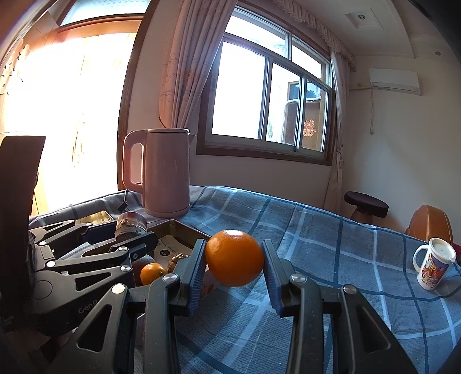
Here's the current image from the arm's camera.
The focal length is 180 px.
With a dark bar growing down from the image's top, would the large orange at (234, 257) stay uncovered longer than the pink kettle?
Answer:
yes
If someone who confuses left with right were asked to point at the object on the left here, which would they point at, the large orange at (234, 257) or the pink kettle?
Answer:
the large orange
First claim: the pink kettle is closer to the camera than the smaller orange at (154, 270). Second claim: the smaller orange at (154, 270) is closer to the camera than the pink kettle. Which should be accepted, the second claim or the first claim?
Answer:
the second claim
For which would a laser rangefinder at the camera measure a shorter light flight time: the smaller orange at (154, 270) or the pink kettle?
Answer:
the smaller orange
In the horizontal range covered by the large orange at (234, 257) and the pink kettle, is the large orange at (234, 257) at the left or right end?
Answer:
right
